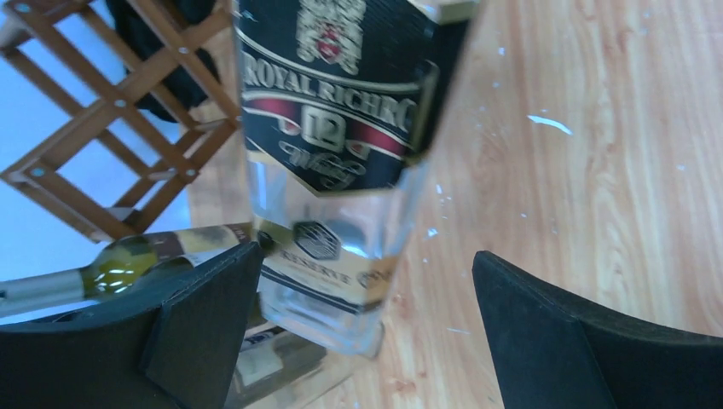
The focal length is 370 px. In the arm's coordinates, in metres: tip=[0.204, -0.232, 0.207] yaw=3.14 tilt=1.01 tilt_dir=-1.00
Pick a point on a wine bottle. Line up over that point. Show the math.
Wine bottle: pixel (96, 281)
Going straight down, the gripper lands at: (366, 254)
Offset right in the picture ≈ -0.280 m
Offset up in the picture ≈ -0.061 m
Picture right, in the arm's axes = (cos(yaw), sin(yaw)) = (cos(3.14), sin(3.14)) = (-1.000, 0.002)
Picture up, in the arm's axes = (-sin(yaw), cos(yaw)) = (-0.002, -1.000)
Move = offset right × picture right + offset up × picture up = -0.280 × (-1.000, 0.002) + (-0.061) × (-0.002, -1.000) = (0.280, 0.060) m
New position = tip + move = (0.204, -0.232) + (0.280, 0.060) = (0.484, -0.172) m
Length of the move = √(0.280² + 0.060²) = 0.286 m
Lined up already (within 0.02 m)? 0.286 ≥ 0.02, so no
